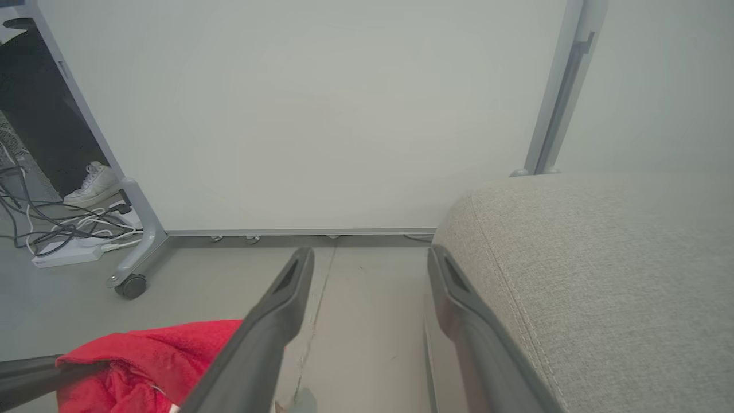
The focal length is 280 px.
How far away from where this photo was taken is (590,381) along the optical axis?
16.4 centimetres

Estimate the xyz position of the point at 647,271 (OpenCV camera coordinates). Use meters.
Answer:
(0.213, 0.031, 0.206)

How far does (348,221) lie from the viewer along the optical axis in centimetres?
75.5

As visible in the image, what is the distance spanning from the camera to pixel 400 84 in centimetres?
55.5

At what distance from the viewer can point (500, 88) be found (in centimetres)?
55.4

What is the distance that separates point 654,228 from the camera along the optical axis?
24.3 cm

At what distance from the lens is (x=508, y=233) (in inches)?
11.31

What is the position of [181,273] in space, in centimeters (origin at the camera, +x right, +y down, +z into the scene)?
(-51.2, 12.0, 77.1)

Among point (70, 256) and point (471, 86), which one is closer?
point (471, 86)

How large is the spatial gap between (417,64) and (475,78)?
118 mm

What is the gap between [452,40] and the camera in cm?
50.8

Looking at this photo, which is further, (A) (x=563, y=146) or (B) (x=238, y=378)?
(A) (x=563, y=146)

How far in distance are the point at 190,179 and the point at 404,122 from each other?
21.19 inches

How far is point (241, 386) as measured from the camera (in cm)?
5.9

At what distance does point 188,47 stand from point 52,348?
27.93 inches

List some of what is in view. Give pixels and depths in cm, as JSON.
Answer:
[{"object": "seat", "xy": [601, 276], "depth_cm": 21.3}, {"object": "power strip", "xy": [57, 240], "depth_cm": 88.6}, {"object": "white shoe", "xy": [95, 183], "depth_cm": 112.4}, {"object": "caster", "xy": [131, 284], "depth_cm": 68.8}, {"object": "clothing", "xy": [149, 350], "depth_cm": 23.6}, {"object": "white wheeled partition panel", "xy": [315, 115], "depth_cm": 59.4}]

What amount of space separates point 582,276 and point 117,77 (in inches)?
33.09

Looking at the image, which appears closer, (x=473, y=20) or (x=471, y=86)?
(x=473, y=20)
